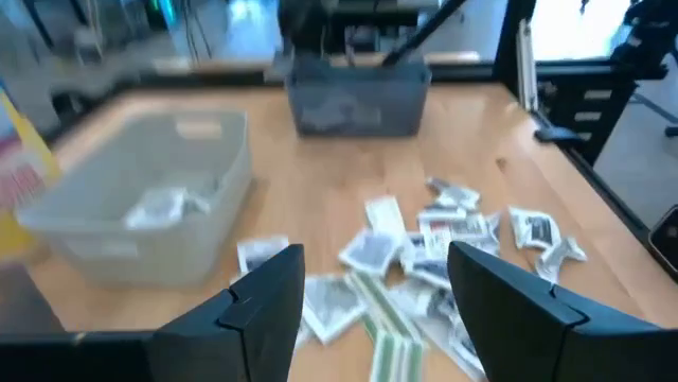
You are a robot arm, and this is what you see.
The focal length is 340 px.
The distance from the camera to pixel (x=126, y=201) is 37.5 cm.
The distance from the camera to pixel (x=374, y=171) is 42.1 cm.
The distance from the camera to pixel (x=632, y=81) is 59.6 cm.
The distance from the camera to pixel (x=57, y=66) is 321.7 cm.
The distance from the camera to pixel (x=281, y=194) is 39.2 cm.
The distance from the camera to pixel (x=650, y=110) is 221.7 cm.
